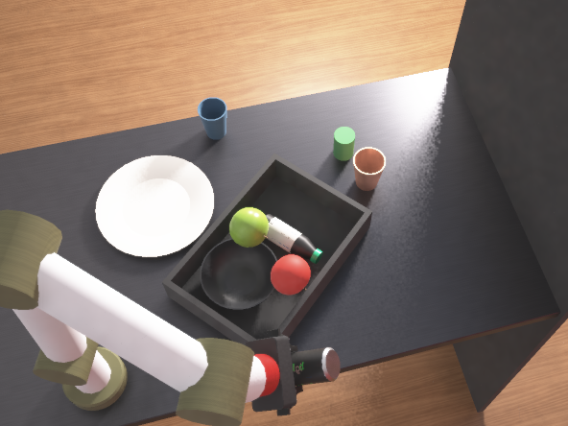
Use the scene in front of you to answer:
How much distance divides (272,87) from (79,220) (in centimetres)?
141.6

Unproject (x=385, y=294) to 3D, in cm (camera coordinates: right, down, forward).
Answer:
(21.5, 17.2, 149.2)

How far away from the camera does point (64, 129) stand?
277.8 cm

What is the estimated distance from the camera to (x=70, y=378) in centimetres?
122.7

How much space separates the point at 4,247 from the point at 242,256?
0.695m

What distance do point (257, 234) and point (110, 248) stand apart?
1.132ft

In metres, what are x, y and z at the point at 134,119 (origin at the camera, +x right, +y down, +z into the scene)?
(-0.577, -0.364, 2.792)

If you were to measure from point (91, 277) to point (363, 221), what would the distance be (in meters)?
0.700

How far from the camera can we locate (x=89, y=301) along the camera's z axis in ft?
2.988

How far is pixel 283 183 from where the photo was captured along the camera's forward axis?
5.340 ft

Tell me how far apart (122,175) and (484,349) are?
1122mm

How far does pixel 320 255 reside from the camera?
1510mm

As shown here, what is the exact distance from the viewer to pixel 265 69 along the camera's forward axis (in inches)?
114.14

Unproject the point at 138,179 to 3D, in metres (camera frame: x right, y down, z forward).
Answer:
(-0.330, -0.076, 1.638)

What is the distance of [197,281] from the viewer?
4.975 ft

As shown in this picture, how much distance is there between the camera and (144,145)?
5.552ft

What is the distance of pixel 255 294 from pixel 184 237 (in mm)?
205

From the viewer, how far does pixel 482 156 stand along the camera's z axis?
165.3cm
